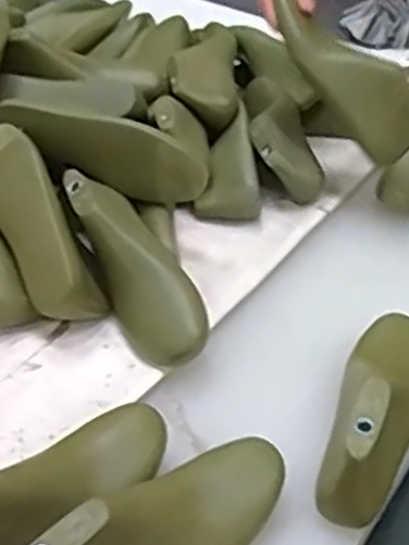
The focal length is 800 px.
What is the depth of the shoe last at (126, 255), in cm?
75.6
